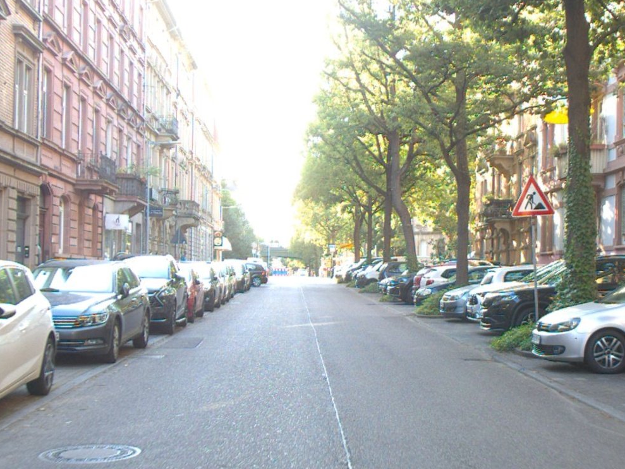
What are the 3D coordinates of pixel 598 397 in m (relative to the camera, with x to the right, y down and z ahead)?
(3.37, 1.83, 11.84)

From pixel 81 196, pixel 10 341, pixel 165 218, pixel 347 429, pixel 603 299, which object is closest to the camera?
pixel 347 429

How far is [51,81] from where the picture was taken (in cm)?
3421

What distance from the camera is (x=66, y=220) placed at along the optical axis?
37.1 meters

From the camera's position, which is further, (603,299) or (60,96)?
(60,96)

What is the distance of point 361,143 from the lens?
5363cm

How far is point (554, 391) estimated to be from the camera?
12.5 metres

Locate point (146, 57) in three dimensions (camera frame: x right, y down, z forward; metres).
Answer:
(-8.78, -8.94, 54.95)

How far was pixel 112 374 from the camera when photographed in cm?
1394

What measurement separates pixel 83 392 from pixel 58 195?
78.8 ft

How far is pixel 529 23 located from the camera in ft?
67.0

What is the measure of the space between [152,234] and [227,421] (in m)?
49.9

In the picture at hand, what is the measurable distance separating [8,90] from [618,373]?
800 inches

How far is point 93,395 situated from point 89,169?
29.3 metres

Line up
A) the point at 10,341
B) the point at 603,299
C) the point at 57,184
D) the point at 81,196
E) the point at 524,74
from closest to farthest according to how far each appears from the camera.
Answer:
the point at 10,341
the point at 603,299
the point at 524,74
the point at 57,184
the point at 81,196

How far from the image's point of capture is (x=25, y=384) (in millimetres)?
10617

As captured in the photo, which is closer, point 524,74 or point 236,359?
point 236,359

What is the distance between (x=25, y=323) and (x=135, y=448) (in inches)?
108

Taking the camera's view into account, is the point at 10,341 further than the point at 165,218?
No

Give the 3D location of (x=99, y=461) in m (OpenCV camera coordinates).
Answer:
(-1.60, 1.63, 7.73)

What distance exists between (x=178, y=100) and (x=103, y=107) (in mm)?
25569

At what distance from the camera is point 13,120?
96.8 feet

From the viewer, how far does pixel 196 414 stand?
10.0 m
